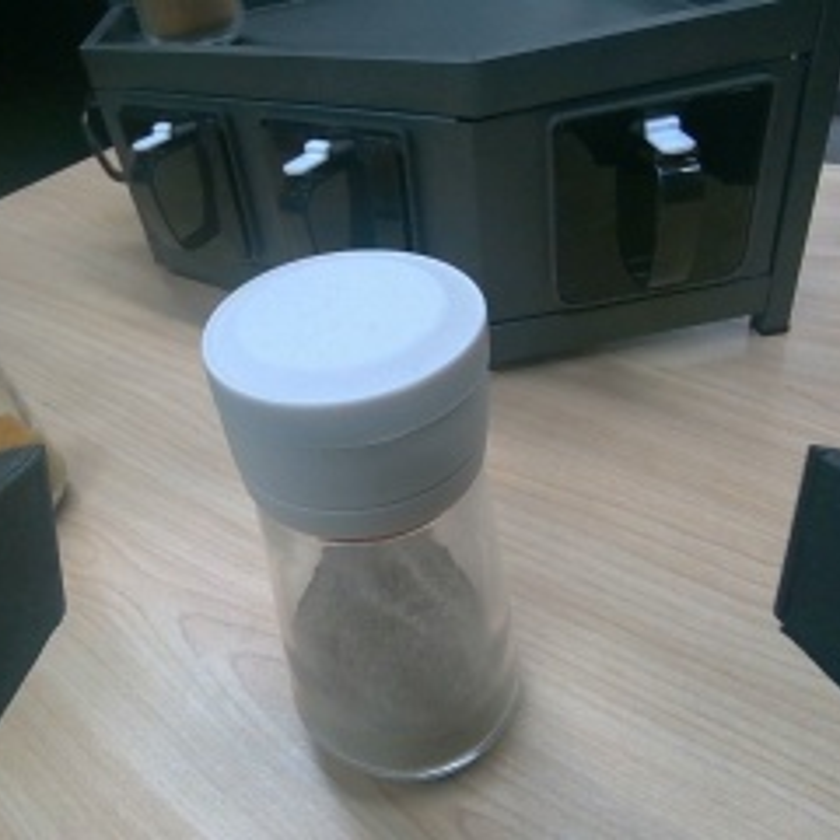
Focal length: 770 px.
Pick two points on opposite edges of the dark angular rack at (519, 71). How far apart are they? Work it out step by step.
Actual size ≈ 33.6 cm
Edge pixels: (127, 182), (813, 182)
Size in pixels = 813 - 127 = 686 px
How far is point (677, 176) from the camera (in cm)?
29.0
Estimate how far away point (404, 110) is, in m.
0.316
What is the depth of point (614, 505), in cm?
29.8
